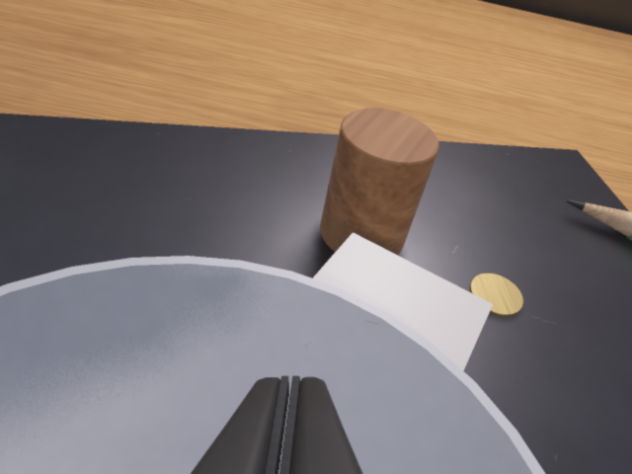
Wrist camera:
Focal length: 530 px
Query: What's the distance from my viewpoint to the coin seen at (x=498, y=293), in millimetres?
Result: Estimated at 234 mm.
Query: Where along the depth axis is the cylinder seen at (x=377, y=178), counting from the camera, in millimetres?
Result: Maybe 206 mm.
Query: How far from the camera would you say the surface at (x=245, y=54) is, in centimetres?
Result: Roughly 37.5 cm from the viewpoint.
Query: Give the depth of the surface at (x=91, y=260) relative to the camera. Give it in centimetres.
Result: That's 21.7 cm.
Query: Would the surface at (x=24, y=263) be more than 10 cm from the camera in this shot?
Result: yes
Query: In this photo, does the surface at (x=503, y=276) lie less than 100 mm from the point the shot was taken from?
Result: no
